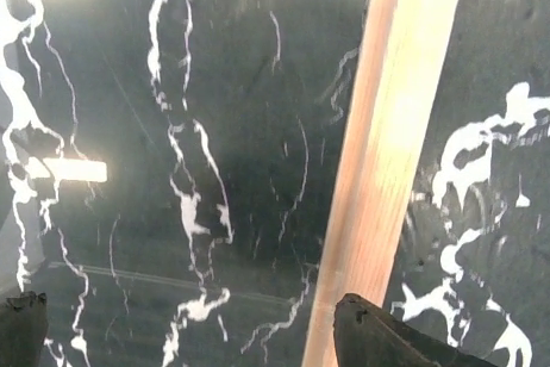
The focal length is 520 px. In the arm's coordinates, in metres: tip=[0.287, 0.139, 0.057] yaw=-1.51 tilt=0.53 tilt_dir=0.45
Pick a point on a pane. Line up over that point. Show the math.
Pane: pixel (150, 82)
Where the gripper would land: (215, 247)
Offset right in the picture ~ -0.022 m
Offset up in the picture ~ 0.057 m
Picture right, in the arm's axes = (cos(yaw), sin(yaw)) = (cos(-1.51), sin(-1.51)) = (0.061, -0.998)
Picture up, in the arm's axes = (-sin(yaw), cos(yaw)) = (0.998, 0.061)
Move = offset right * picture right + offset up * picture up = -0.022 * (0.061, -0.998) + 0.057 * (0.998, 0.061) = (0.056, 0.025) m
Target = tip + move = (0.287, 0.139) + (0.056, 0.025) = (0.343, 0.164) m
Distance to move = sqrt(0.056**2 + 0.025**2) = 0.061 m
Lined up to begin with (within 0.02 m)? 0.061 >= 0.02, so no
